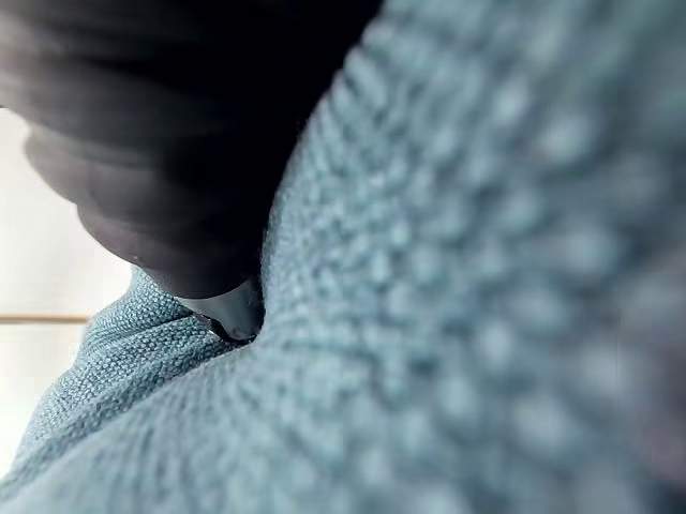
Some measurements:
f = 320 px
sensor-to-point (x=402, y=494) distance - 3 centimetres.
sensor-to-cushion at (x=481, y=321) distance - 5 centimetres.
sensor-to-point (x=493, y=186) distance - 4 centimetres.
sensor-to-point (x=538, y=456) distance - 3 centimetres.
